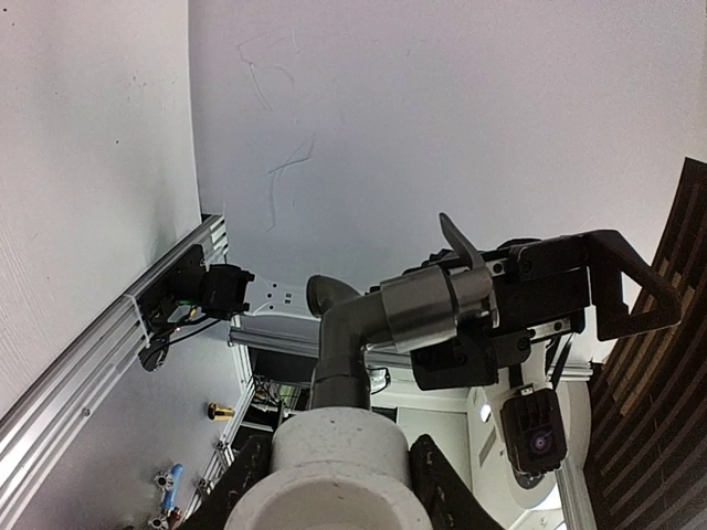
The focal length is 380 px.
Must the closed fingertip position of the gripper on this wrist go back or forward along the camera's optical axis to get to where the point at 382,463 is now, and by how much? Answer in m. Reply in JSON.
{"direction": "back", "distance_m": 0.020}

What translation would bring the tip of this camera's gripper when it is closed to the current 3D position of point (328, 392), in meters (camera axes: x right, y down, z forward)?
(-0.005, -0.014, 0.009)

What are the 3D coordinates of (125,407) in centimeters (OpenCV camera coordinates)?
(-33.5, 22.9, 47.9)

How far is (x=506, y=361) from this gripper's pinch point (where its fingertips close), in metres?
0.139

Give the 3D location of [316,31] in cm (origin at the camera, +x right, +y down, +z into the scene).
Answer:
(-4.6, -38.1, 55.2)

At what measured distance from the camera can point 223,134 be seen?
2.177 ft

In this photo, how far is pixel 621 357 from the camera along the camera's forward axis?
2017 mm

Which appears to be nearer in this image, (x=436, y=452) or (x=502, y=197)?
(x=436, y=452)

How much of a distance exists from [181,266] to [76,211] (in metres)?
0.250

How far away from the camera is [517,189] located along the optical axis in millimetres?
620

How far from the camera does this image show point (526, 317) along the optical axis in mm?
204

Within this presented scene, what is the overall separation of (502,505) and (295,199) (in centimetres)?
436.5

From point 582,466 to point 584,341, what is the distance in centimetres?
226.4

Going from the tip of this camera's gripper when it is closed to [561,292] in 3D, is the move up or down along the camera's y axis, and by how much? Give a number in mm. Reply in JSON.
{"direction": "up", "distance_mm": 31}

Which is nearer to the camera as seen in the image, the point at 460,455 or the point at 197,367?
the point at 197,367

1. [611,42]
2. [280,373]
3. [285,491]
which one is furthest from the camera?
[280,373]

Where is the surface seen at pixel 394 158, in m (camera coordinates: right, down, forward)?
(0.089, -0.175, 0.639)

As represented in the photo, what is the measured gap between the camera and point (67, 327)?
0.378 meters

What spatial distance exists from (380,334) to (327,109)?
555 mm

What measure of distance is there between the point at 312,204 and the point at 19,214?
19.90 inches

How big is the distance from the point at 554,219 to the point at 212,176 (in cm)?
66.8

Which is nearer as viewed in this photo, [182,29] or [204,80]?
[182,29]

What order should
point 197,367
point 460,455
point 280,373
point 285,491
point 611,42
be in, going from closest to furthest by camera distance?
point 285,491 < point 611,42 < point 197,367 < point 280,373 < point 460,455

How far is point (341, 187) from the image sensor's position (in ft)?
2.233

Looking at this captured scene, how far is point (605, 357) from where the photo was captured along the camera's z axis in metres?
0.761

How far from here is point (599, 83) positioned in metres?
0.498

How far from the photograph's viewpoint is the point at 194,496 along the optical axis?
2.284 feet
